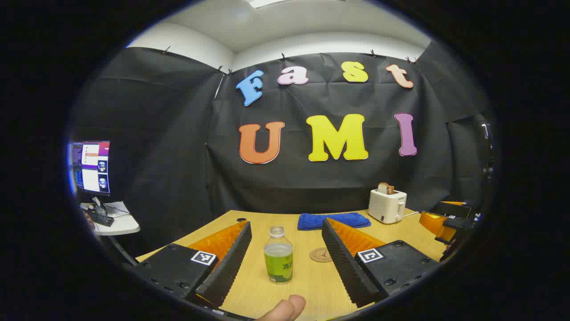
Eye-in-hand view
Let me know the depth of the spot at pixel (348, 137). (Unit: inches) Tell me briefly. Maybe 27.4 in.
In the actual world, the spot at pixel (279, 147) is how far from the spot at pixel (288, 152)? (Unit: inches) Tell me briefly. Looks like 2.4 in.
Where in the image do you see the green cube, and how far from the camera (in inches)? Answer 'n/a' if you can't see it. n/a
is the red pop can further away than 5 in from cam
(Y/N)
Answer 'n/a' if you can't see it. n/a
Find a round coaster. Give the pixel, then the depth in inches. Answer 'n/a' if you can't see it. (321, 255), 12.6 in
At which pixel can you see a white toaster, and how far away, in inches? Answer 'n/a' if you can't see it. (387, 205), 18.3 in
